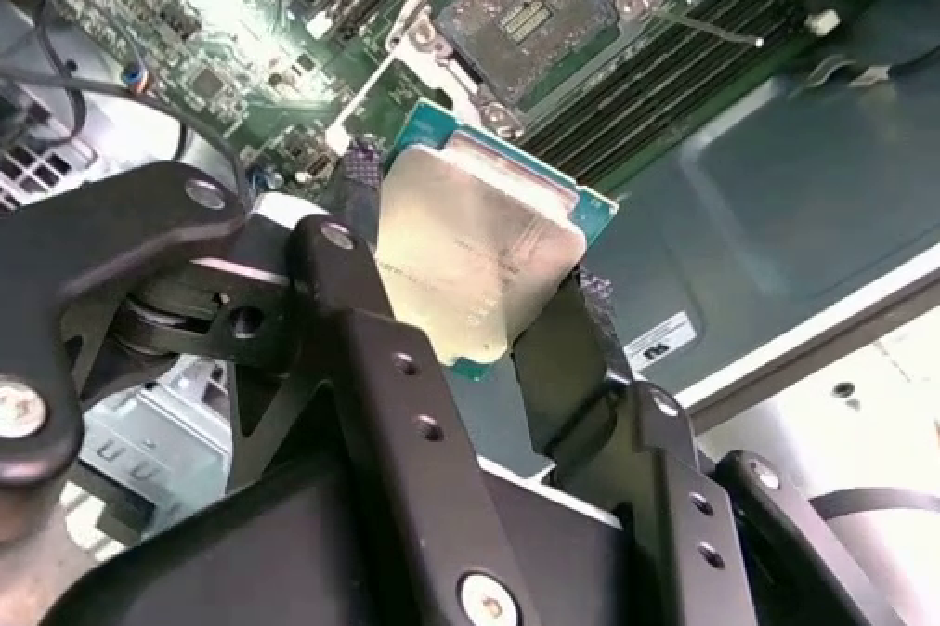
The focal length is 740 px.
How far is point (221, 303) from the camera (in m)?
0.103
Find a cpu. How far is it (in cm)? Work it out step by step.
Pixel: (474, 253)
Endpoints: (379, 197), (550, 294)
Size in pixels = √((550 − 379)² + (294 − 197)²) = 197 px
True size ≈ 4.0 cm
Distance from the camera = focal length × true size / size in pixels = 740 × 4.0 / 197 = 15.0 cm
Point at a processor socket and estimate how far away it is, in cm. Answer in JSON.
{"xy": [530, 13], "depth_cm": 30.4}
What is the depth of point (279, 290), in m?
0.104
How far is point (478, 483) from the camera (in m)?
0.076
